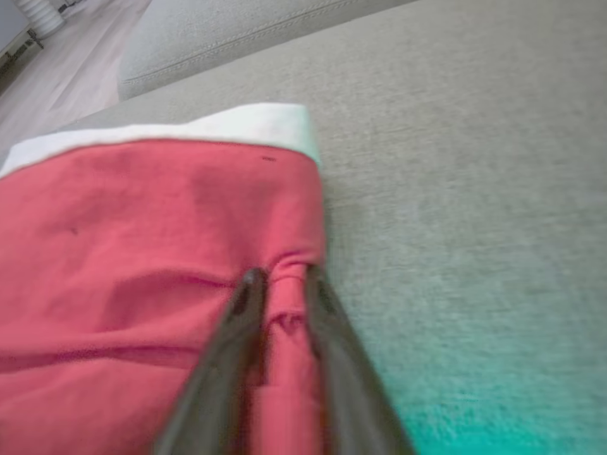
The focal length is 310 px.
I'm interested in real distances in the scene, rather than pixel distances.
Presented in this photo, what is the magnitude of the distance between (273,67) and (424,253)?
0.166 meters

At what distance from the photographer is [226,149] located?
9.9cm

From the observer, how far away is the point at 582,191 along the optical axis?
100mm

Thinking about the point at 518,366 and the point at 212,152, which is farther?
the point at 212,152

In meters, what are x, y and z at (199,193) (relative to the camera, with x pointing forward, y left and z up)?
(0.097, 0.033, 0.011)

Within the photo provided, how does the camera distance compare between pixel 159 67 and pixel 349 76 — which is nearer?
pixel 349 76

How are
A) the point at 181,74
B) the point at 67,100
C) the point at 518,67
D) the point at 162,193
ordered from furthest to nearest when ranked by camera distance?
1. the point at 67,100
2. the point at 181,74
3. the point at 518,67
4. the point at 162,193

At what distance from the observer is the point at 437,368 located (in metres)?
0.080

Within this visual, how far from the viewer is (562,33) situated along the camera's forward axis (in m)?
0.152

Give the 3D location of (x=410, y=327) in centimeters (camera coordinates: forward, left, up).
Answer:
(8.8, -3.0, -2.8)

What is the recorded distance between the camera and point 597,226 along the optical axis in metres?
0.093

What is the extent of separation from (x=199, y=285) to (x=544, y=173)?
0.115 meters

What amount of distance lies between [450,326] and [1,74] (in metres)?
3.397

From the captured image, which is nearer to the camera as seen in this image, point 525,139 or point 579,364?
point 579,364

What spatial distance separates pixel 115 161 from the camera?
102mm

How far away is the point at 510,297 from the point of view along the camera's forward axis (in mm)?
87

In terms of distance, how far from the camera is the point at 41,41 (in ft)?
7.888

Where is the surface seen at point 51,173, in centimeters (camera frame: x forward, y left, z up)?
(10.4, 8.9, 1.9)

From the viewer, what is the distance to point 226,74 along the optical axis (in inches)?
8.93

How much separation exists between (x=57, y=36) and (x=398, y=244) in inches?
128.86

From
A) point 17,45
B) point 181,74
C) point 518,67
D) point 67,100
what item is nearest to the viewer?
point 518,67

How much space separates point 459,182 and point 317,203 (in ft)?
0.168
